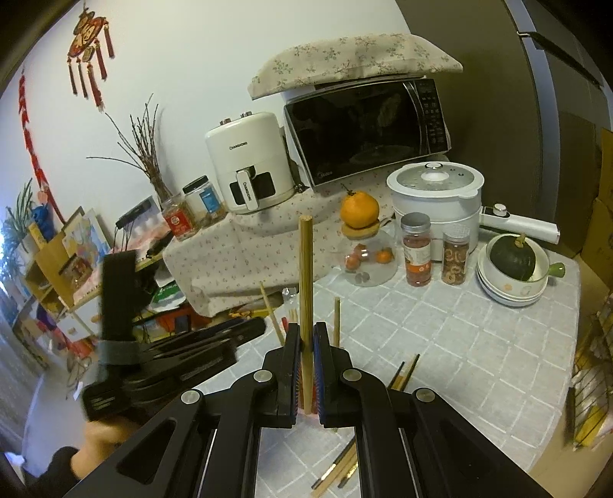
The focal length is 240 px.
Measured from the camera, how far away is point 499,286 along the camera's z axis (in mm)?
322

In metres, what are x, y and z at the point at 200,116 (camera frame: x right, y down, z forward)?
(-0.414, -0.590, 0.701)

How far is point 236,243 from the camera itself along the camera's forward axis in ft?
2.380

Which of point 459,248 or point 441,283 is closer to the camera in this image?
point 459,248

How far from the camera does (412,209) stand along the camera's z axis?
17.20 inches

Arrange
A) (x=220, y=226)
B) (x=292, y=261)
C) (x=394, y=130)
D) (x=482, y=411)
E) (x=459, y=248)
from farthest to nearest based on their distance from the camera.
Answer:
(x=292, y=261), (x=220, y=226), (x=394, y=130), (x=459, y=248), (x=482, y=411)

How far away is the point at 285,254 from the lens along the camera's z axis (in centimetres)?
75.5

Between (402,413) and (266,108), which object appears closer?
(402,413)

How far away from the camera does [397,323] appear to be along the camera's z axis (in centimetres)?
41.2

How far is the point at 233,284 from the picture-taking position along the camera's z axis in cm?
77.5

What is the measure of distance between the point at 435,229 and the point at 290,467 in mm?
495

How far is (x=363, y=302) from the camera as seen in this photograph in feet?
1.581

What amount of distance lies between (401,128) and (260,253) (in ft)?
1.880

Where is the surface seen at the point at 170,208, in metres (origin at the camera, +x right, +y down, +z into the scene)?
(-0.446, -0.195, 0.653)

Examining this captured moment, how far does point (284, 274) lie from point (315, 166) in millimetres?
354

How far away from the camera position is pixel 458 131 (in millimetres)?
622

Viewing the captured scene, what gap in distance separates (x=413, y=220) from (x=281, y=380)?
15.76 inches

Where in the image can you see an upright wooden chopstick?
[305, 283]
